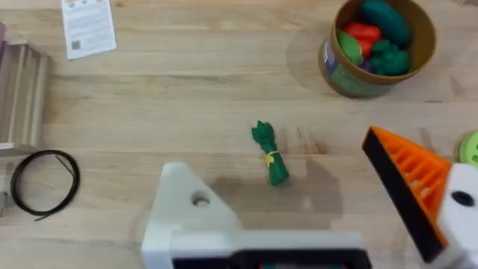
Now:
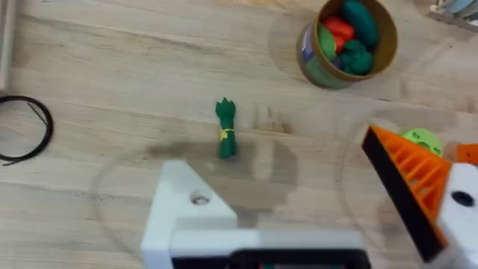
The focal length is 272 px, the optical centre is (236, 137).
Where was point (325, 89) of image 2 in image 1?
[359, 99]
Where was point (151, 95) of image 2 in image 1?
[172, 132]
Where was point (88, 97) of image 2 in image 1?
[112, 143]
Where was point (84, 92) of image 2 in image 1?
[107, 138]
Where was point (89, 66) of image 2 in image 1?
[112, 113]
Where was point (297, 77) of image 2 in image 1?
[325, 91]
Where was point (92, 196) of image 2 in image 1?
[119, 246]
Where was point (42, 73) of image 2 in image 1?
[70, 126]
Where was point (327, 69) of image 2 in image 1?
[357, 76]
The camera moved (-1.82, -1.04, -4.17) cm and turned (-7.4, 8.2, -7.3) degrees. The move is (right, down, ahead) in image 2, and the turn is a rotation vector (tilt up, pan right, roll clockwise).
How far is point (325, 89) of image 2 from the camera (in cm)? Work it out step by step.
Match in image 1: (359, 99)
Lens distortion: small
Without the rotation = (359, 99) rotated by (7.4, -8.2, 7.3) degrees = (323, 79)
Shift in y = 79 − 89 = -10 px
Pixels from centre = 79 − 137 = -58 px
Depth = (focal length × move down − pixels from centre × move ahead) / shift = (272 × (-1.04) − (-58) × (-4.17)) / (-10) = (-282.88 − 241.86) / (-10) = -524.74 / (-10) = 52.5 cm
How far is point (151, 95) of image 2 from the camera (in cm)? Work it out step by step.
Match in image 1: (172, 132)
Lens distortion: small
Without the rotation = (172, 132) rotated by (7.4, -8.2, 7.3) degrees = (132, 84)
Shift in x = 132 − 151 = -19 px
Pixels from centre = 132 − 236 = -104 px
Depth = (focal length × move right − pixels from centre × move ahead) / shift = (272 × (-1.82) − (-104) × (-4.17)) / (-19) = (-495.04 − 433.68) / (-19) = -928.72 / (-19) = 48.9 cm
